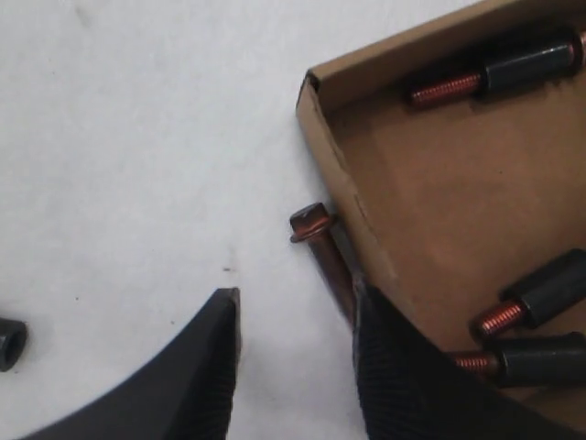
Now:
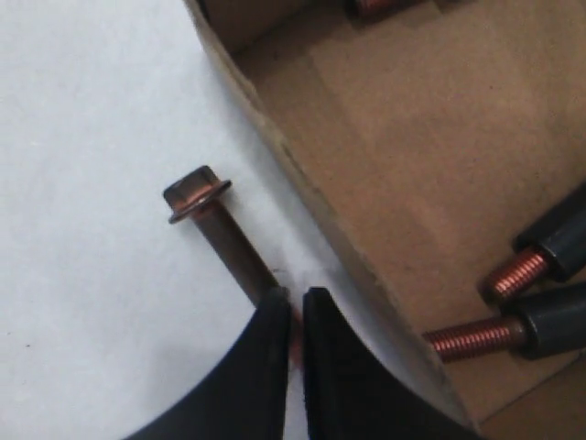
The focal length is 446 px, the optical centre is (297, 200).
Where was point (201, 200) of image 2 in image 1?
[319, 229]
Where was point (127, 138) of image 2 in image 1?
[259, 180]
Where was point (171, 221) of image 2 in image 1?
[294, 241]
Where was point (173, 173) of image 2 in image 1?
[288, 208]
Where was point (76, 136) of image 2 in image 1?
[223, 174]
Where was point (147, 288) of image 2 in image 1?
[260, 292]
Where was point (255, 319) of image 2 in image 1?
on the gripper
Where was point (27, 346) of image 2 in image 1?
[168, 326]
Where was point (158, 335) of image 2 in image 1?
[264, 329]
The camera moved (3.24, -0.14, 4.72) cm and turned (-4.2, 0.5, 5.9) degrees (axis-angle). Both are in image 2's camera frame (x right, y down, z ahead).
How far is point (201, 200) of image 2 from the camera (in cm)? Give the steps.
Match in image 1: (319, 229)
Lens distortion: small
Corrected for the turn = (319, 229) rotated by (4.2, -0.5, -5.9) degrees = (316, 194)
Parallax in x = 316 - 201 = 115 px
Pixels from centre = 316 - 297 = 19 px
Depth = (focal length * move right - pixels from centre * move ahead) / parallax = (446 * 3.24 - 19 * 4.72) / 115 = (1445.04 - 89.68) / 115 = 1355.36 / 115 = 11.8 cm
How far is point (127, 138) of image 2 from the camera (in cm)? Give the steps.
Match in image 1: (259, 180)
Lens distortion: small
Corrected for the turn = (259, 180) rotated by (4.2, -0.5, -5.9) degrees = (251, 151)
Parallax in x = 251 - 127 = 124 px
Pixels from centre = 251 - 297 = -46 px
Depth = (focal length * move right - pixels from centre * move ahead) / parallax = (446 * 3.24 - (-46) * 4.72) / 124 = (1445.04 - (-217.12)) / 124 = 1662.16 / 124 = 13.4 cm
